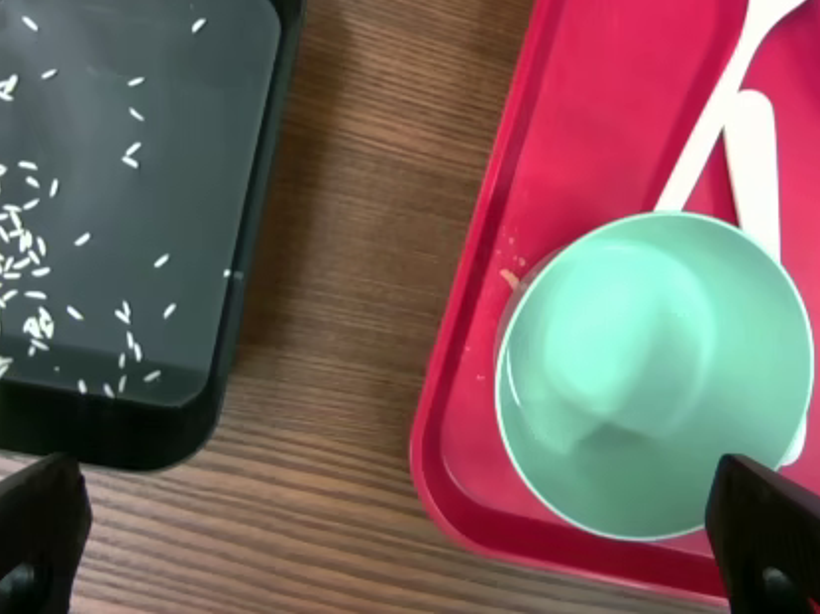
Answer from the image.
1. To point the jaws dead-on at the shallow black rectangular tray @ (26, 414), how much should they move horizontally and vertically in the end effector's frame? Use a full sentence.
The alignment correction needed for the shallow black rectangular tray @ (26, 414) in the gripper frame is 5.4 inches left and 3.2 inches down.
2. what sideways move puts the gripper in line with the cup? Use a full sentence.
Compared with the fingertips, the cup sits off to the side by 4.2 inches right.
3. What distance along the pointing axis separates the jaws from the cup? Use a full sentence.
Measured along the approach axis, the fingertips are short of the cup by 6.0 inches.
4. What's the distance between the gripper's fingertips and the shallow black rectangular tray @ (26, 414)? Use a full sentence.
The straight-line distance between the gripper tips and the shallow black rectangular tray is 7.6 inches.
